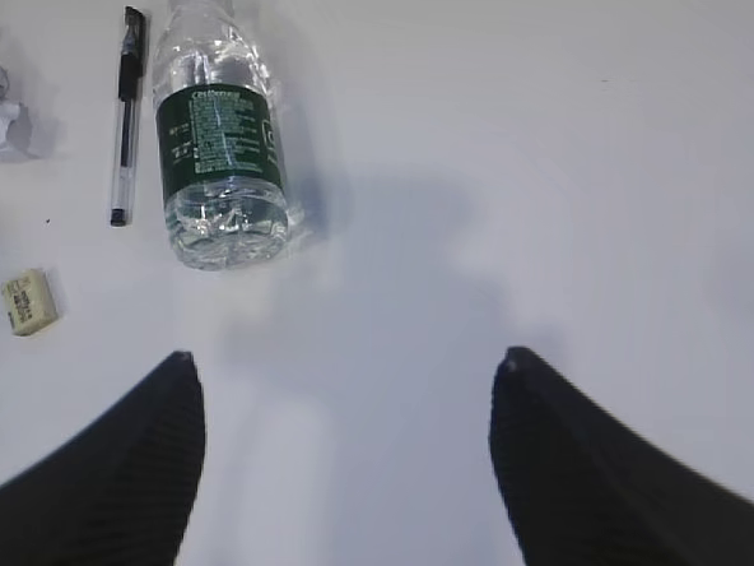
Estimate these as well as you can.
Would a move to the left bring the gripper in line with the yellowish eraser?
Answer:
Yes
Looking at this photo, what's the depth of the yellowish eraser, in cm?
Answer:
35.3
